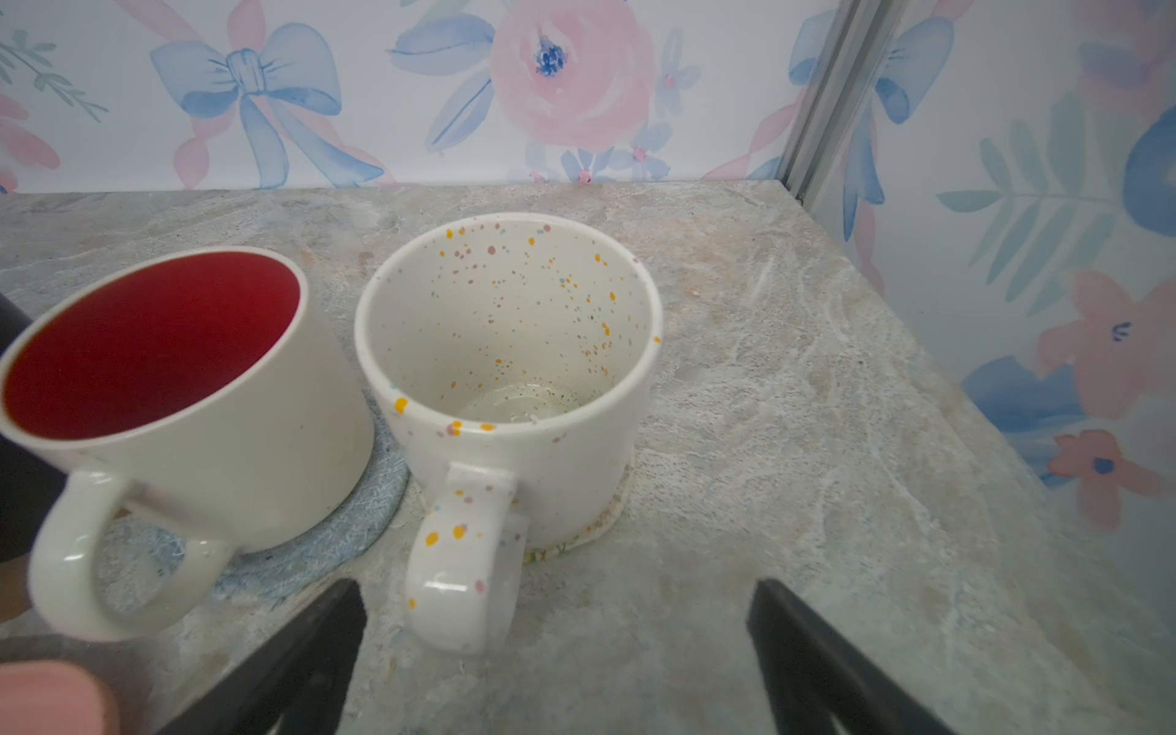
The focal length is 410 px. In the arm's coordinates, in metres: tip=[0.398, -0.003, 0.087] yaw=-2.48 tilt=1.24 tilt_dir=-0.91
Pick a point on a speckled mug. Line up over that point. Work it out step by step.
Speckled mug: pixel (508, 320)
Where the gripper would land: (548, 672)
Offset right in the image ≈ -0.019 m
Offset up in the image ≈ 0.110 m
Image right, in the arm's axes = (cos(yaw), sin(yaw)) = (cos(-2.48), sin(-2.48)) = (-0.789, -0.614)
Image up, in the arm's axes = (-sin(yaw), cos(yaw)) = (0.614, -0.789)
Move = offset right × image right + offset up × image up = -0.019 × (-0.789, -0.614) + 0.110 × (0.614, -0.789) = (0.083, -0.075) m
New position = tip + move = (0.398, -0.003) + (0.083, -0.075) = (0.481, -0.078) m
Distance to move = √(0.083² + (-0.075)²) = 0.112 m
Lined up already (within 0.02 m)? 0.112 ≥ 0.02, so no
